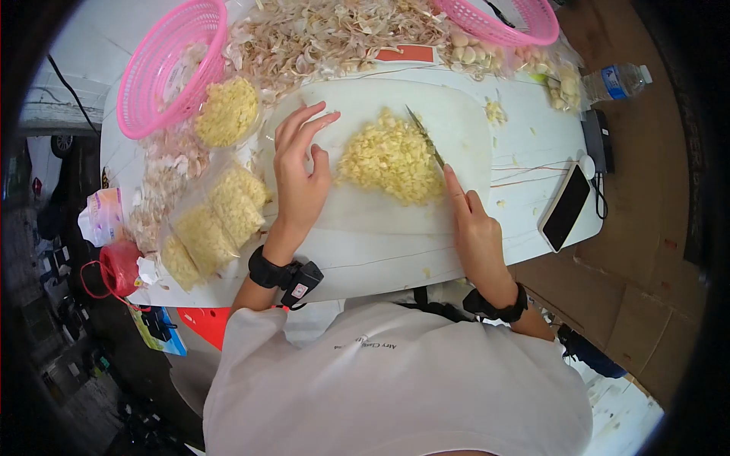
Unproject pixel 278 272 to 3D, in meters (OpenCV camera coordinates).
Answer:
(-0.100, 0.055, 0.274)

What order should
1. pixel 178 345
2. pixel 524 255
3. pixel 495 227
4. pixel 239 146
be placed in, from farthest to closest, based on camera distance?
pixel 178 345 > pixel 524 255 > pixel 239 146 > pixel 495 227

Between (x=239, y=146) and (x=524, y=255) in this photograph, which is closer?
(x=239, y=146)

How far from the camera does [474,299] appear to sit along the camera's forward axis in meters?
0.30

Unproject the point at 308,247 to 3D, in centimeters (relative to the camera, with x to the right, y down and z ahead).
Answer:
(-7.1, 2.7, 31.9)

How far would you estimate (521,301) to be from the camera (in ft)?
0.82

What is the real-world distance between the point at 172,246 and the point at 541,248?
615 mm

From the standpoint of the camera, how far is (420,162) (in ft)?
0.93

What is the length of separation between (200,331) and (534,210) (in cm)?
96.1

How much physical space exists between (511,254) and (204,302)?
539 millimetres

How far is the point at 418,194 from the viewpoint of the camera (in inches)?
11.52

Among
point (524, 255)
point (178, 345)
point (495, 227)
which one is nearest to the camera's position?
point (495, 227)

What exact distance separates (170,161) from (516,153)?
0.55 metres

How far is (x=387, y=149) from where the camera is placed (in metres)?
0.27

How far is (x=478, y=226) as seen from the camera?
24.3 centimetres

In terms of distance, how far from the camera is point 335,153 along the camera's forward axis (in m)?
0.30

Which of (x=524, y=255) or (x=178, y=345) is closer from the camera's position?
(x=524, y=255)

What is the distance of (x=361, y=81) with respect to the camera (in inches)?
10.90

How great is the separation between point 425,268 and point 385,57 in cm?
30.8

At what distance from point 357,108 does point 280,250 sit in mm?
207

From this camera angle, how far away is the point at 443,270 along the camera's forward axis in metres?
0.33

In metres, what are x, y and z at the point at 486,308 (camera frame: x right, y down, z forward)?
(0.184, 0.116, 0.287)
